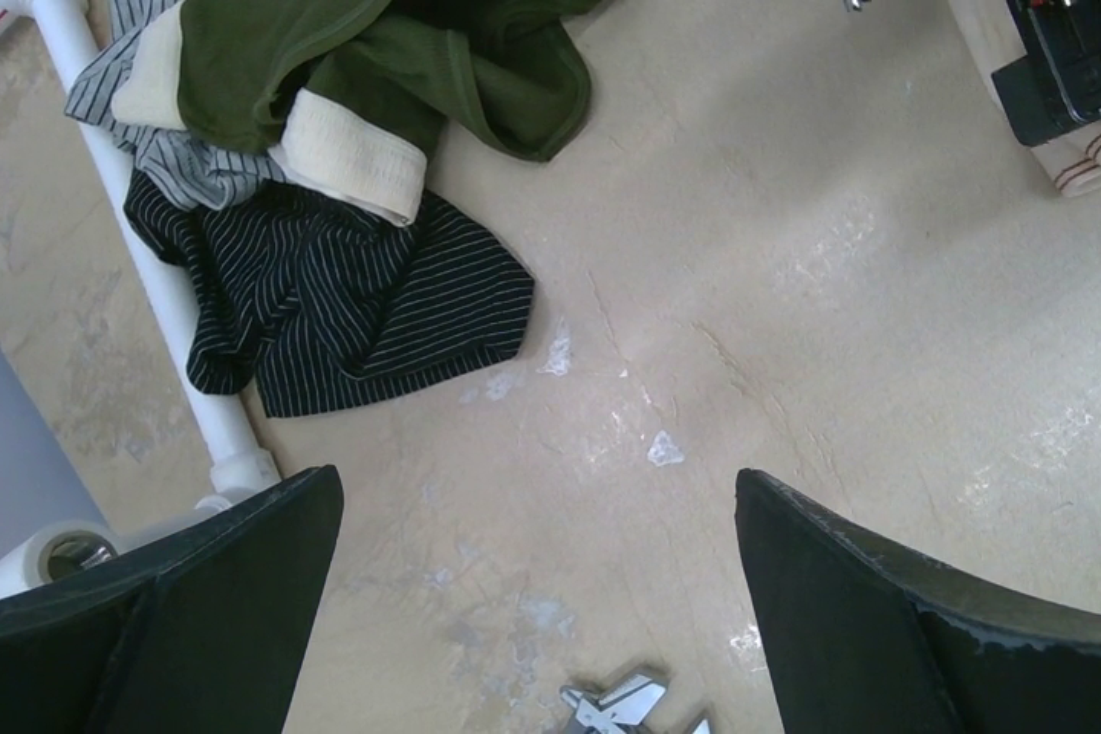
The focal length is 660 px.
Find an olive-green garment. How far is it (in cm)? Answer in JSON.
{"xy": [422, 61], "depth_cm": 28.1}
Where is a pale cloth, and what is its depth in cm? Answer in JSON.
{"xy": [1066, 156], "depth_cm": 25.3}
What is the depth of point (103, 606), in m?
0.074
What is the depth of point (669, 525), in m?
0.322
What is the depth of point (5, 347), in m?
0.461
